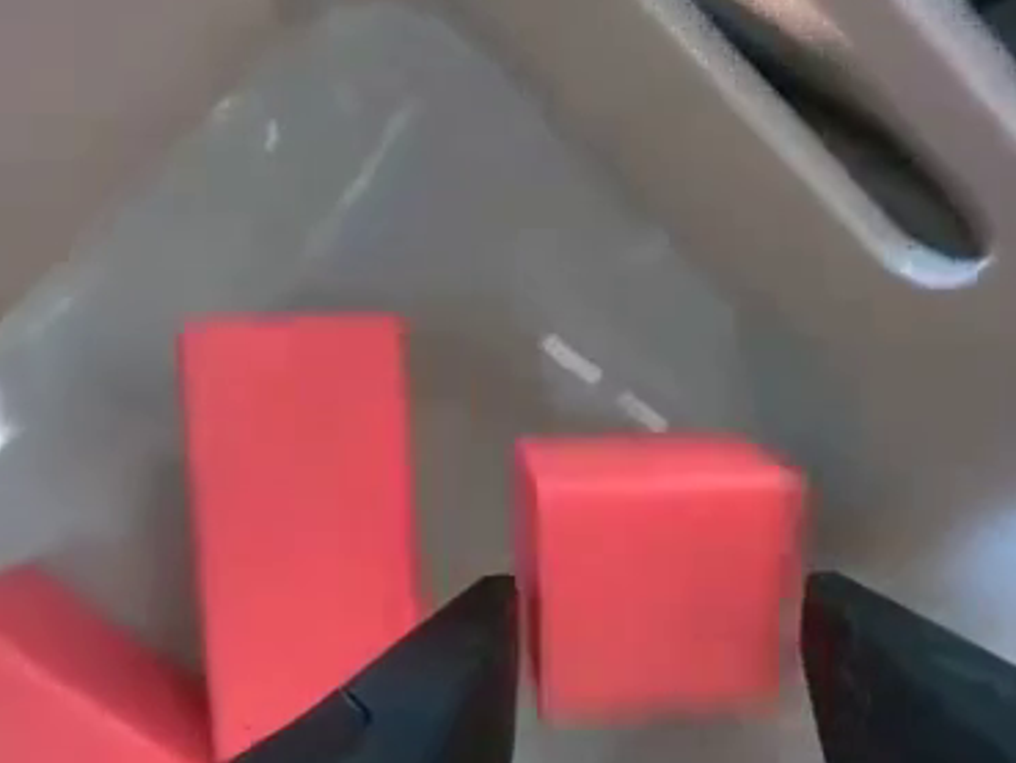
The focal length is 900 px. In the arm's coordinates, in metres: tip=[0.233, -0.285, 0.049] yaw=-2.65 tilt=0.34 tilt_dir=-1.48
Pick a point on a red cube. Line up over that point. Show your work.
Red cube: at (659, 574)
Going straight down, the gripper lands at: (685, 619)
Gap right in the image ≈ -0.005 m
Gap up in the image ≈ 0.006 m
Image right, in the arm's axes = (cos(yaw), sin(yaw)) = (cos(-2.65), sin(-2.65)) = (-0.882, -0.472)
Image up, in the arm's axes = (-sin(yaw), cos(yaw)) = (0.472, -0.882)
Move = gap right × image right + gap up × image up = -0.005 × (-0.882, -0.472) + 0.006 × (0.472, -0.882) = (0.007, -0.003) m
Goal = tip + move = (0.233, -0.285) + (0.007, -0.003) = (0.240, -0.288) m
Length of the move = √(0.007² + (-0.003)²) = 0.008 m
Lined up before moving (within 0.02 m)? 0.008 < 0.02, so yes
